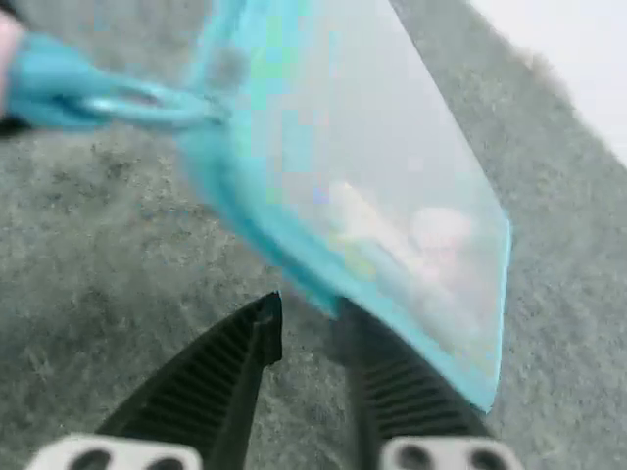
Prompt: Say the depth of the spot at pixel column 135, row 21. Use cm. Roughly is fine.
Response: I'd say 27 cm.

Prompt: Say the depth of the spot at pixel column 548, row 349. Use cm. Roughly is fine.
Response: I'd say 26 cm.

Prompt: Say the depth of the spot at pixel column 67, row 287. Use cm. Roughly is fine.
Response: I'd say 20 cm.

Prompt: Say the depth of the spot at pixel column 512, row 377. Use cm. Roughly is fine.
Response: I'd say 25 cm.

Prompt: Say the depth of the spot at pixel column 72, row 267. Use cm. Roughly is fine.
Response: I'd say 20 cm.

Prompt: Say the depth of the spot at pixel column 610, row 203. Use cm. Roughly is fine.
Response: I'd say 35 cm.

